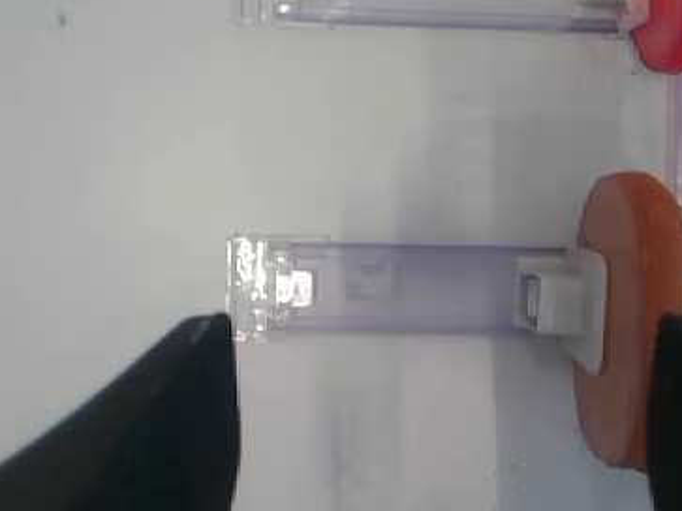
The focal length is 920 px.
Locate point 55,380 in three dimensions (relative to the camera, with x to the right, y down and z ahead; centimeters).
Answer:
(-10.3, 4.4, 35.8)

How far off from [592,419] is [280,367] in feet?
0.383

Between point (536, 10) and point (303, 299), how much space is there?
140mm

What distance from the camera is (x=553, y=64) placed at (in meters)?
0.339

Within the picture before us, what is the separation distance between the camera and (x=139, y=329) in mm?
355

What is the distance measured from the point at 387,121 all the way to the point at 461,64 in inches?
1.38

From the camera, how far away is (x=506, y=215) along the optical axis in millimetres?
346

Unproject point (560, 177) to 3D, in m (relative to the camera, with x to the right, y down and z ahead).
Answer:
(0.084, -0.029, 0.344)

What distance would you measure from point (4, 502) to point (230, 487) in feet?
0.147

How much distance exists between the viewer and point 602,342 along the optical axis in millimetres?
290

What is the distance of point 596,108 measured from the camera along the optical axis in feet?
1.118

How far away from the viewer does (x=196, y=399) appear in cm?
10.6

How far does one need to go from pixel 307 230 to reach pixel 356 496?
10.1cm

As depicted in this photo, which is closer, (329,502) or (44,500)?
(44,500)

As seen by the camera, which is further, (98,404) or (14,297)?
(14,297)

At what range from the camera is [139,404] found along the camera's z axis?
0.317 ft

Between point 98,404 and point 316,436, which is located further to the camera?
point 316,436

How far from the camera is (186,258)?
35.1 centimetres

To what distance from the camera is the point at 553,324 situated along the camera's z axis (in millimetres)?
308

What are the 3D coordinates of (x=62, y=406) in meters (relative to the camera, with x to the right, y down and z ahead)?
(-0.100, 0.054, 0.360)
